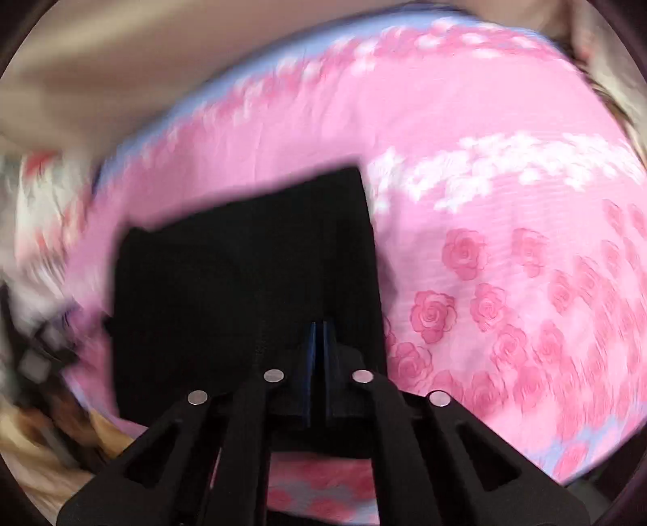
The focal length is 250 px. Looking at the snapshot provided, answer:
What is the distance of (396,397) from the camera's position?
0.219 feet

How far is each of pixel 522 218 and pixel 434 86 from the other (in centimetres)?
20.3

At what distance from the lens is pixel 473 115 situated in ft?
0.659

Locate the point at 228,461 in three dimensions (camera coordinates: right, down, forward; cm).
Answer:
(-2.2, 4.4, 4.1)

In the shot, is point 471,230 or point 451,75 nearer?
point 471,230

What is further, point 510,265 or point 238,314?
point 238,314

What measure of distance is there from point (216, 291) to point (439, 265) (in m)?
0.191

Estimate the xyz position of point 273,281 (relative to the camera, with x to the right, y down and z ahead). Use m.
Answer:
(-0.040, 0.009, 0.194)

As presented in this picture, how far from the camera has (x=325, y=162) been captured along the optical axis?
236 millimetres

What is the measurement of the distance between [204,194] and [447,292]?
29.7 cm

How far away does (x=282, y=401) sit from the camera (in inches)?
2.73

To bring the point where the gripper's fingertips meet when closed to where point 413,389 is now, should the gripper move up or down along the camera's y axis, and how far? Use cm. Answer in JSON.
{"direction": "down", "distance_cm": 4.9}

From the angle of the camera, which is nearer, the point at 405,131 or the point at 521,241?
the point at 521,241

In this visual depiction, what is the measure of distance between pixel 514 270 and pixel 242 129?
371 millimetres

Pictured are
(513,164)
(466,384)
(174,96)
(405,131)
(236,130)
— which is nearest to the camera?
(466,384)

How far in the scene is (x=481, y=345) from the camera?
0.146 metres

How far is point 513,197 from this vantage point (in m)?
0.167

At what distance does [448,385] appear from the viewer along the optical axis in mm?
145

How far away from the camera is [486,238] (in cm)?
16.6

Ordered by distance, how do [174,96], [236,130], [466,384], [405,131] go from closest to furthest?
[466,384]
[405,131]
[236,130]
[174,96]

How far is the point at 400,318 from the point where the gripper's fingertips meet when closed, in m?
0.069

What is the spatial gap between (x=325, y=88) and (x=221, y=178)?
0.191 m

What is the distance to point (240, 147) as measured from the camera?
0.292 m

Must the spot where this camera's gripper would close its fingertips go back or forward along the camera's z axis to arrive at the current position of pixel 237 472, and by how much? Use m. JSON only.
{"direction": "back", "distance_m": 0.091}

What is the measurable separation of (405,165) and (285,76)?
0.959ft

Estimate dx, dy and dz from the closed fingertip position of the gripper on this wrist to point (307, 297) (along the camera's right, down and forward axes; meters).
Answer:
(-0.013, -0.016, 0.051)

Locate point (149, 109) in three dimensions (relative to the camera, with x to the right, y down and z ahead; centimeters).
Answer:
(-44.9, -41.4, 41.7)
